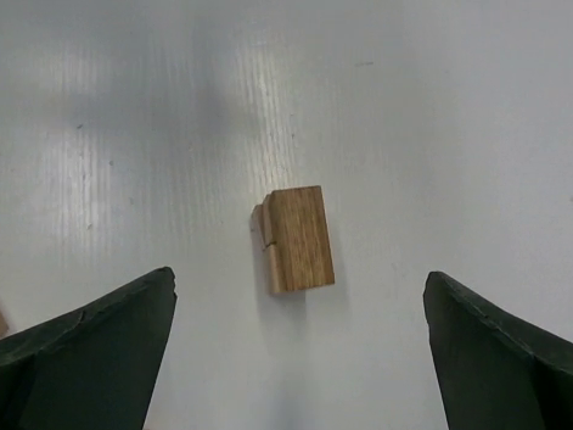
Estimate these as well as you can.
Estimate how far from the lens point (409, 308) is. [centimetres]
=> about 35.2 cm
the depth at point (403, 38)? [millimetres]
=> about 380 mm
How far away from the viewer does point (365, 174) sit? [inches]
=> about 14.2 in
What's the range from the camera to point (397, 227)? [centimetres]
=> about 35.9 cm
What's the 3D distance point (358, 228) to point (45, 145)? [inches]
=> about 9.0 in
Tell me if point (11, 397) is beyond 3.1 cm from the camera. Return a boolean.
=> true
